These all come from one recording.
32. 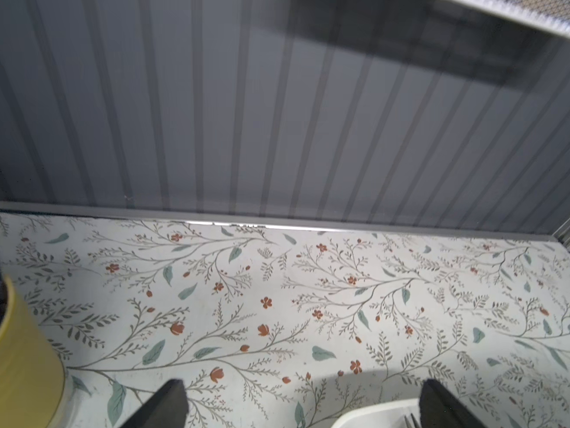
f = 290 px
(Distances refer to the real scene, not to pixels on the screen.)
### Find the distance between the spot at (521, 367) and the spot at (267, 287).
39.0 centimeters

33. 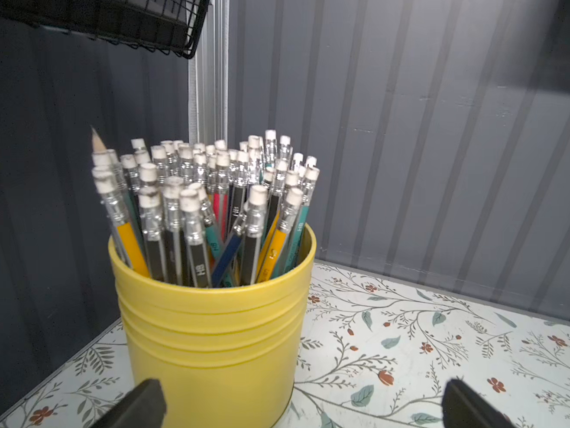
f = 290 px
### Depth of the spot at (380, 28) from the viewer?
38.9 centimeters

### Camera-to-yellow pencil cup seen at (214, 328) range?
13.3 centimeters

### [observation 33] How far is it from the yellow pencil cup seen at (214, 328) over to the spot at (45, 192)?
24.8 centimeters

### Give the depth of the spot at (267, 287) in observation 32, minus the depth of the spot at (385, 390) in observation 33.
16.1 centimeters

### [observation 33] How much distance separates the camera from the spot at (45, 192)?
28.2 centimeters

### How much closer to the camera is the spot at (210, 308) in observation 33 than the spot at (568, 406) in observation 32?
24.0 centimeters

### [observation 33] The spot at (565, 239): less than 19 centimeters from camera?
no

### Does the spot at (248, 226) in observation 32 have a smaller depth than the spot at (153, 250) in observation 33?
no

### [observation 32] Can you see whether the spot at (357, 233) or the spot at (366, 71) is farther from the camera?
the spot at (357, 233)

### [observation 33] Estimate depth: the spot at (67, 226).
30.6 centimeters

